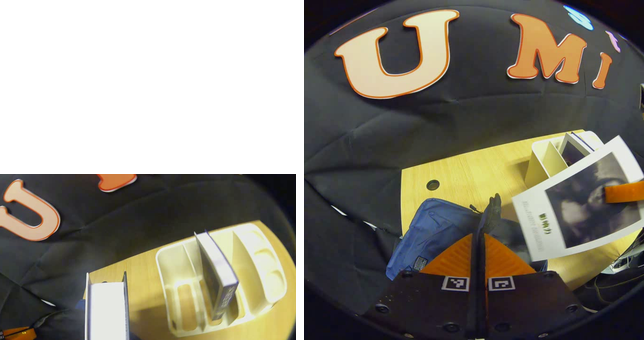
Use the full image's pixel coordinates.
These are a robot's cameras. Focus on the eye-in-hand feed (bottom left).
What's the camera's distance to the surface at (137, 289)?
(A) 55.9cm (B) 248.8cm (C) 117.9cm
=> A
Tell me which of the surface at (93, 250) and the surface at (119, 193) sits nearer to the lens.
(A) the surface at (93, 250) (B) the surface at (119, 193)
=> B
What's the camera's distance to the white bookshelf at (180, 298)?
(A) 44.4cm (B) 26.2cm (C) 75.3cm
=> A
Say how much deeper the surface at (32, 277) sits than the surface at (91, 202).
(A) 8.2cm (B) 16.2cm
=> B
which is deeper the surface at (128, 245) or the surface at (192, 325)
(A) the surface at (128, 245) (B) the surface at (192, 325)
=> A
What's the as-the-crow-flies distance from the surface at (128, 245) to the white bookshelf at (180, 298)?
(A) 35.6cm (B) 51.3cm (C) 74.0cm
=> A
Estimate the real-world distance between the surface at (32, 277) and the surface at (93, 250).
(A) 44.2cm (B) 74.5cm (C) 26.3cm
=> A
